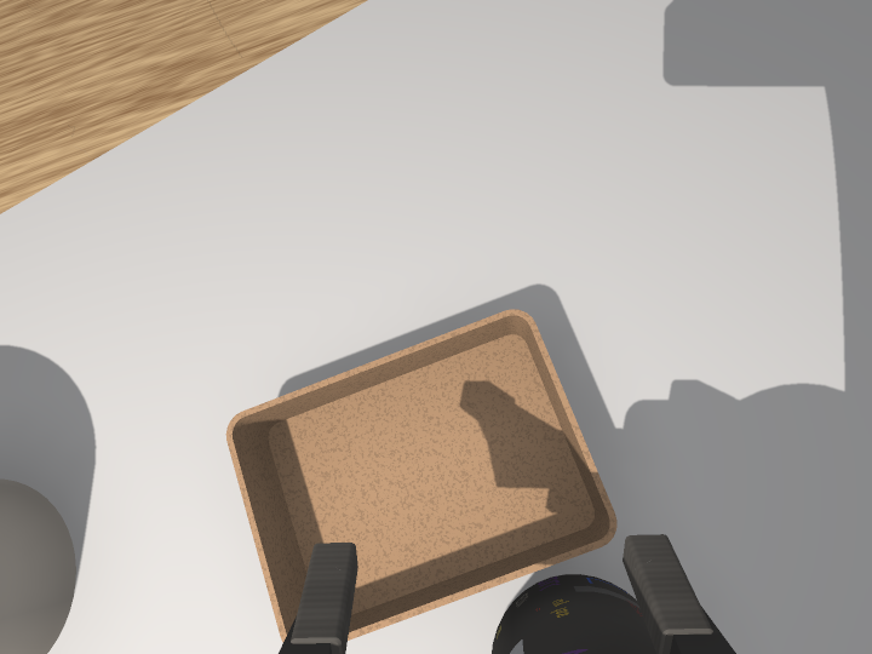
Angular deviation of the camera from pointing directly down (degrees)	14
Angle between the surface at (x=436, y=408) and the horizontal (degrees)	0
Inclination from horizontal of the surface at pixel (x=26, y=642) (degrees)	89
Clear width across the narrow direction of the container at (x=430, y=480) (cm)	8
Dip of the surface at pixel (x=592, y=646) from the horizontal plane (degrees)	90
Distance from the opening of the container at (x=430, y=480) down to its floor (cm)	4
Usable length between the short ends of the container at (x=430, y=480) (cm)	12
